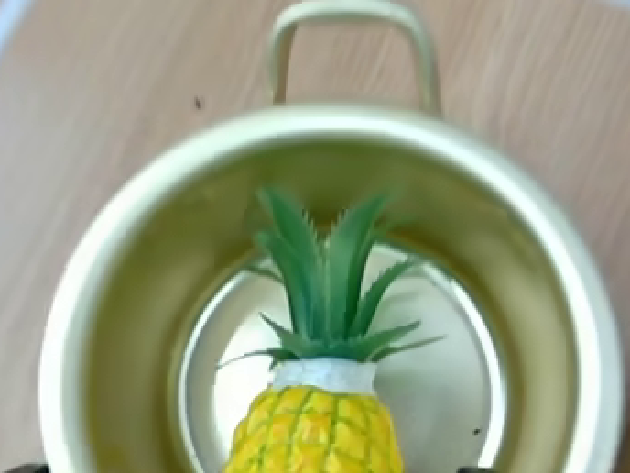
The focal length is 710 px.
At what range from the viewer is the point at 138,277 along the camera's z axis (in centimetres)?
24.3

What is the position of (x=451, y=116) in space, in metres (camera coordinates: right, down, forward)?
(0.062, -0.054, 0.324)

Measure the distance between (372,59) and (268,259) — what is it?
11.4 cm

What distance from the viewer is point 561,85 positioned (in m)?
0.324

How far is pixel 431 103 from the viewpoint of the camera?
321 millimetres

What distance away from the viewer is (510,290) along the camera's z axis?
24.0 cm

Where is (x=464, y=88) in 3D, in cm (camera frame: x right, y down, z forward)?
(6.8, -6.7, 32.9)

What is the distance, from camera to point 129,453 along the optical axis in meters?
0.230

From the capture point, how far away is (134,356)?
248 mm

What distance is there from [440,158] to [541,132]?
0.102 m

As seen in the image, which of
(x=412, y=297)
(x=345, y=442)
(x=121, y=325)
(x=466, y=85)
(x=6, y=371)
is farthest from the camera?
(x=466, y=85)

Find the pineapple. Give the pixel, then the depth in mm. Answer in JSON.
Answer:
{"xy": [315, 472], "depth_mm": 206}

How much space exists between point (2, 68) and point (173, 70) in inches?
3.39

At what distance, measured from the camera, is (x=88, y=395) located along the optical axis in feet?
0.732

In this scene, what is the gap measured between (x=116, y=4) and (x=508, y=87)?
7.73 inches

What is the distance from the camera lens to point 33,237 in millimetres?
326

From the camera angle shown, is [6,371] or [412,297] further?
[6,371]

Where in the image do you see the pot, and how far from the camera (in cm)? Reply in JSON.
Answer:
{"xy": [96, 299], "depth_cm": 23.2}

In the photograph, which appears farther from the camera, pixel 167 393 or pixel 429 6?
pixel 429 6
